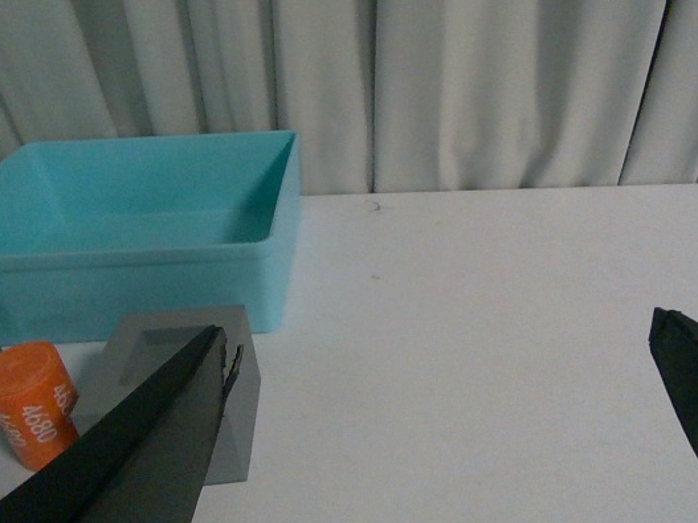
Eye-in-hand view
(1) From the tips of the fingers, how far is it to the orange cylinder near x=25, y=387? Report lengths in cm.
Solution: 33.0 cm.
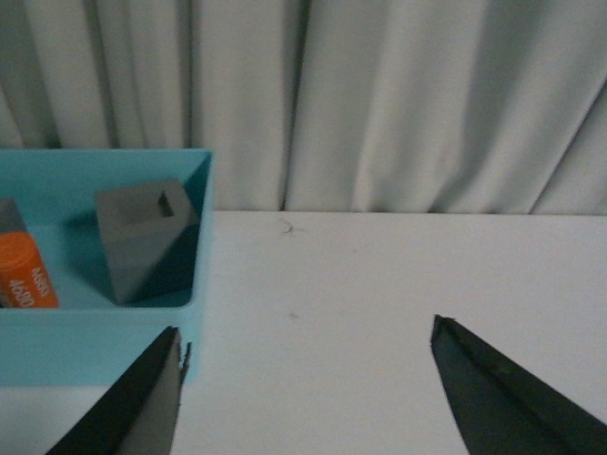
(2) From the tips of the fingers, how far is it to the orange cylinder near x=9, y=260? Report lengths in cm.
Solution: 34.5 cm.
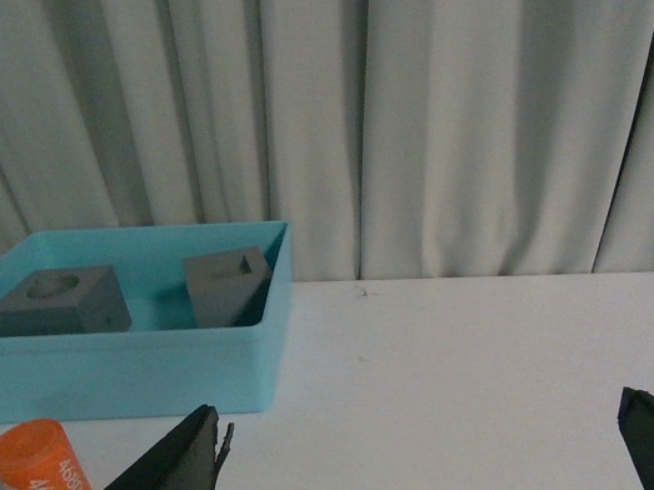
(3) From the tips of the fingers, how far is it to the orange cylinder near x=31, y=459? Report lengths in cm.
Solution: 33.0 cm.
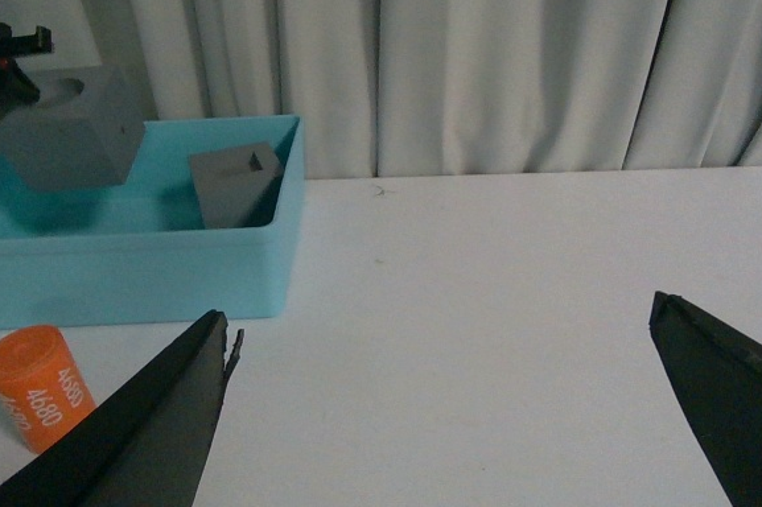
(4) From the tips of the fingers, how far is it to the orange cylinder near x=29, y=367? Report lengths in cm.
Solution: 32.9 cm.
